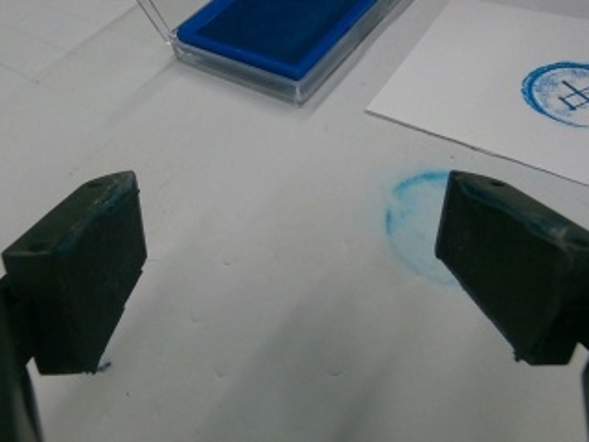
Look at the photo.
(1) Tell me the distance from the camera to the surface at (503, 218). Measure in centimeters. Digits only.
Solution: 8.2
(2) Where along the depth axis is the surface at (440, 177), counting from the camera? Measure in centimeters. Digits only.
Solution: 16.4
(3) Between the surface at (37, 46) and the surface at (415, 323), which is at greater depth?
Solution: surface at (37, 46)
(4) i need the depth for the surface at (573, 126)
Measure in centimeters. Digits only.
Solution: 17.1
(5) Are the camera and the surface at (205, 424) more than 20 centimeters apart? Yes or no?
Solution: No.
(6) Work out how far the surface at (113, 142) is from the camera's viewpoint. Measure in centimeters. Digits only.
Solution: 19.4
